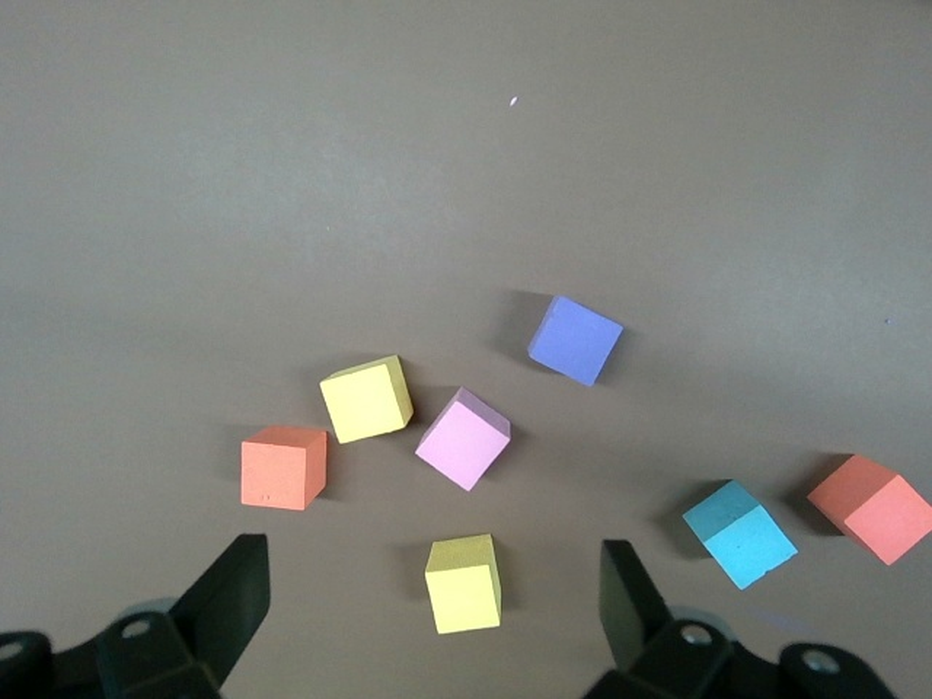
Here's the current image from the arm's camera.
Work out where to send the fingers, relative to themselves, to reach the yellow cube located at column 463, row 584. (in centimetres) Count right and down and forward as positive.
[0.4, 17.8, 33.8]
